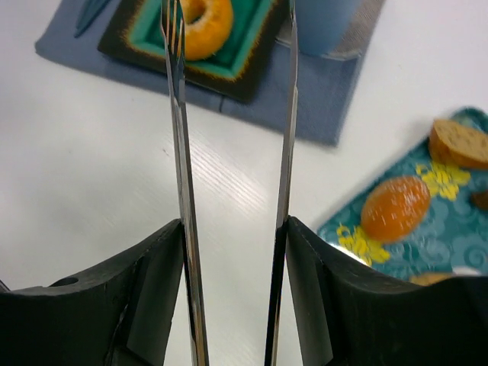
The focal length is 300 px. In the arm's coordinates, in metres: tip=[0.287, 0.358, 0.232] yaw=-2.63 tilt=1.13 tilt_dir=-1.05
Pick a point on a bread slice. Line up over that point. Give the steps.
Bread slice: at (457, 143)
Where the gripper would land: (246, 246)
Gap right in the picture ≈ 0.223 m
Gap up in the picture ≈ 0.097 m
Picture right, in the arm's axes = (cos(yaw), sin(yaw)) = (cos(-2.63), sin(-2.63)) = (-0.872, -0.490)
Picture up, in the arm's axes = (-sin(yaw), cos(yaw)) = (0.490, -0.872)
Move = gap right * picture right + gap up * picture up = 0.223 * (-0.872, -0.490) + 0.097 * (0.490, -0.872) = (-0.147, -0.194) m
New position = tip + move = (0.287, 0.358) + (-0.147, -0.194) = (0.140, 0.164) m
Length of the move = sqrt((-0.147)^2 + (-0.194)^2) = 0.243 m
Lined up before the move (within 0.02 m)? 0.243 >= 0.02, so no
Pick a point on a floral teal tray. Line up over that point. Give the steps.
Floral teal tray: at (450, 236)
Where the gripper would land: (246, 246)
Gap right in the picture ≈ 0.228 m
Gap up in the picture ≈ 0.005 m
Picture right, in the arm's axes = (cos(yaw), sin(yaw)) = (cos(-2.63), sin(-2.63)) = (-0.872, -0.490)
Picture up, in the arm's axes = (-sin(yaw), cos(yaw)) = (0.490, -0.872)
Move = gap right * picture right + gap up * picture up = 0.228 * (-0.872, -0.490) + 0.005 * (0.490, -0.872) = (-0.196, -0.116) m
New position = tip + move = (0.287, 0.358) + (-0.196, -0.116) = (0.091, 0.242) m
Length of the move = sqrt((-0.196)^2 + (-0.116)^2) = 0.228 m
Lined up before the move (within 0.02 m)? 0.228 >= 0.02, so no
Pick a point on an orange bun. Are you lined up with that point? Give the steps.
Orange bun: at (395, 207)
Where the gripper would land: (246, 246)
Gap right in the picture ≈ 0.151 m
Gap up in the picture ≈ 0.032 m
Picture right, in the arm's axes = (cos(yaw), sin(yaw)) = (cos(-2.63), sin(-2.63)) = (-0.872, -0.490)
Picture up, in the arm's axes = (-sin(yaw), cos(yaw)) = (0.490, -0.872)
Move = gap right * picture right + gap up * picture up = 0.151 * (-0.872, -0.490) + 0.032 * (0.490, -0.872) = (-0.116, -0.102) m
New position = tip + move = (0.287, 0.358) + (-0.116, -0.102) = (0.171, 0.256) m
Length of the move = sqrt((-0.116)^2 + (-0.102)^2) = 0.154 m
Lined up (within 0.02 m)? 0.154 >= 0.02, so no
